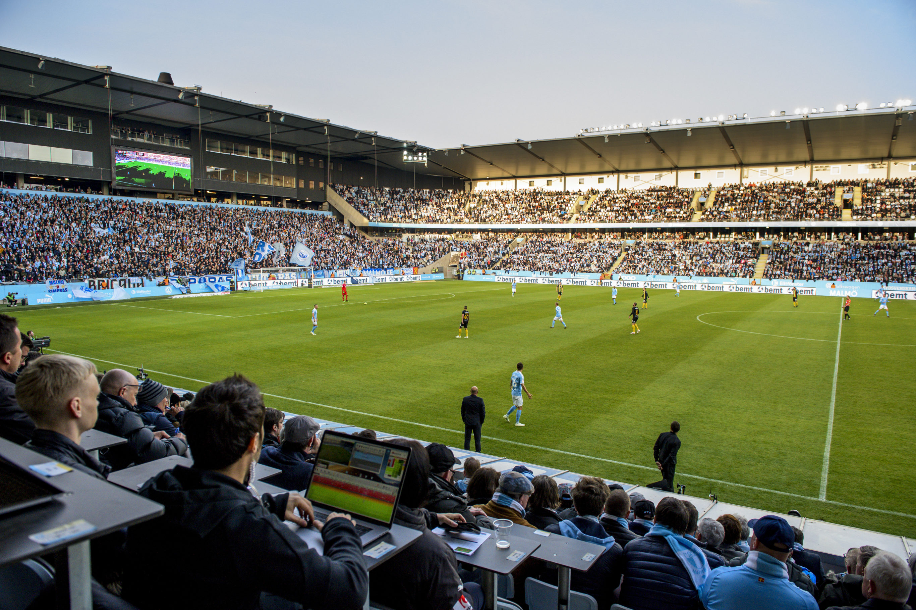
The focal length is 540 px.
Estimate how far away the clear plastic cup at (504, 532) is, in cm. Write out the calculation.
Opposite edges: (504, 519), (499, 548)
Real size ≈ 21.0 cm
Apparent size = √((504 - 499)² + (548 - 519)²) = 29 px
Depth = focal length · real size / apparent size = 540 · 21.0 / 29 = 391.0 cm
